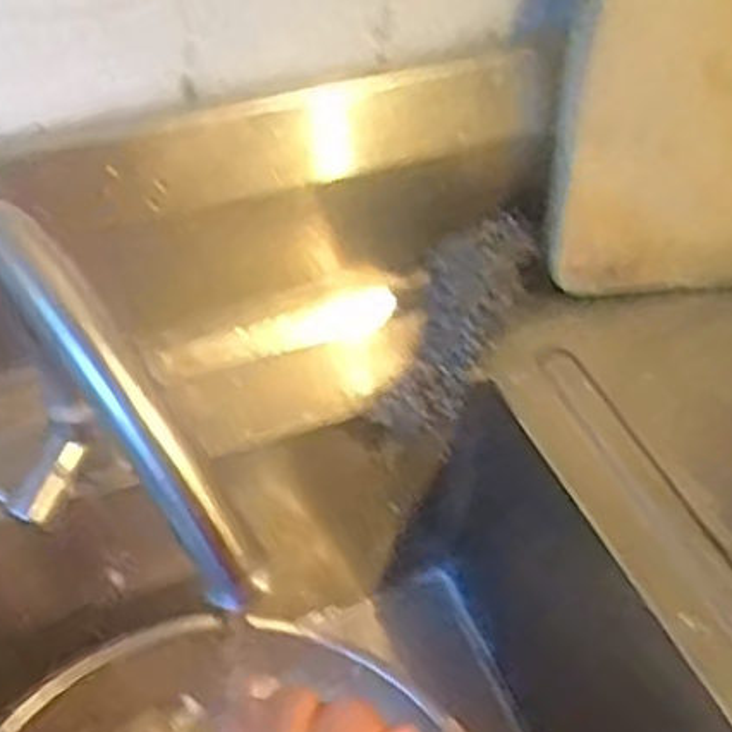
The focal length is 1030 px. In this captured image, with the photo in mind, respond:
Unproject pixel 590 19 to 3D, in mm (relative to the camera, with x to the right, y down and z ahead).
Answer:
(124, -192, 577)

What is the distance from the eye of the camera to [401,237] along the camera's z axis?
0.66 meters

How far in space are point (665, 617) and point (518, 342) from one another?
189mm

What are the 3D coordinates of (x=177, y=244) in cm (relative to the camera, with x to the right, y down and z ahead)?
(-12.5, -8.0, 68.3)

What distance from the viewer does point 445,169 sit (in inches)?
24.79

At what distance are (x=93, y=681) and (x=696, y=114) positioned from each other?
49.7 cm

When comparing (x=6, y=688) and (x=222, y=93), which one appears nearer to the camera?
(x=222, y=93)

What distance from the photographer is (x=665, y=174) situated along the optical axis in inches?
24.56

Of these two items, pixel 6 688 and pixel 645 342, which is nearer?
pixel 645 342

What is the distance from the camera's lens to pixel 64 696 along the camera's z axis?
0.62 meters

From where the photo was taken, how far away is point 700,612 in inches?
20.50

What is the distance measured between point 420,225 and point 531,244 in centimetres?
7.1

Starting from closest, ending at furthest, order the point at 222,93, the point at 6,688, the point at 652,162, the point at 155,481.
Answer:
the point at 155,481 → the point at 222,93 → the point at 652,162 → the point at 6,688

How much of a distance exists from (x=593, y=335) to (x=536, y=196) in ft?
0.31

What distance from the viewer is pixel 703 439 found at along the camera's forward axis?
60.4 centimetres

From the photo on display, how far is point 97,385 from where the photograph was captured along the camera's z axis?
255 millimetres

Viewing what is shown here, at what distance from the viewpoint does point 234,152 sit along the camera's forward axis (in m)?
0.66

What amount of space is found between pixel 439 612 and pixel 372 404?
0.766ft

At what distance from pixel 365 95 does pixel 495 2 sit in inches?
3.57

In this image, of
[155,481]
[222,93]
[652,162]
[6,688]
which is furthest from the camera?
[6,688]

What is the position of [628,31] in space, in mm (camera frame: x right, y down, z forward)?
(146, -186, 581)

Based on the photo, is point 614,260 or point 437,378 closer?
point 437,378

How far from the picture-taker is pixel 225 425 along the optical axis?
0.60 meters
